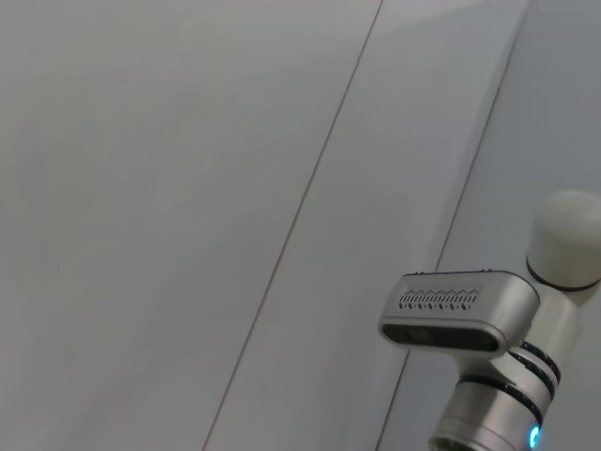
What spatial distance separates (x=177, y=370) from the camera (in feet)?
1.907

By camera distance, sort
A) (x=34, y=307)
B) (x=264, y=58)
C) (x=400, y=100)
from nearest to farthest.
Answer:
(x=34, y=307), (x=264, y=58), (x=400, y=100)

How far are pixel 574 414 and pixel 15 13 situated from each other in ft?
2.587

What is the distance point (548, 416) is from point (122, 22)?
720mm

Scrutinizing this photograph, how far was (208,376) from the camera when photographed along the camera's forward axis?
613mm

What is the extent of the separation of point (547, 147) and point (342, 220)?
403mm

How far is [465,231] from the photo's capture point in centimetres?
94.9

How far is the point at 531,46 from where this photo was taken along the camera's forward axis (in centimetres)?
100.5

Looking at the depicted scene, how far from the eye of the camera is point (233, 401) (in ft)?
2.116

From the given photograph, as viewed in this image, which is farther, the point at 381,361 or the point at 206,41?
the point at 381,361

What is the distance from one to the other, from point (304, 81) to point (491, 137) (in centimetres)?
46.1

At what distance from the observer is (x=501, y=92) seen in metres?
1.006

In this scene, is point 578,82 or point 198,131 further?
point 578,82

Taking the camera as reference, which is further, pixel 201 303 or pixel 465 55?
pixel 465 55

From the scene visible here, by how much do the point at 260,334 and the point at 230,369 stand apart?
0.053m

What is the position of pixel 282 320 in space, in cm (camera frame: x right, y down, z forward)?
(-1.4, 11.2, 68.6)

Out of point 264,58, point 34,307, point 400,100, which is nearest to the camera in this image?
point 34,307

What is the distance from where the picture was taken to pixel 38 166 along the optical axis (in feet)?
1.500

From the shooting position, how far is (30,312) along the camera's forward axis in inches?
18.42

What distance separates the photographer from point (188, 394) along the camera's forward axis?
59.5cm

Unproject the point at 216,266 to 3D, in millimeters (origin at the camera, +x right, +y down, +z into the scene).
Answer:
(-82, 40, 600)

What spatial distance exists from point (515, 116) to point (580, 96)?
0.102 meters

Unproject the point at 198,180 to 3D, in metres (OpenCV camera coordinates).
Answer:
(-0.095, -0.047, 0.568)
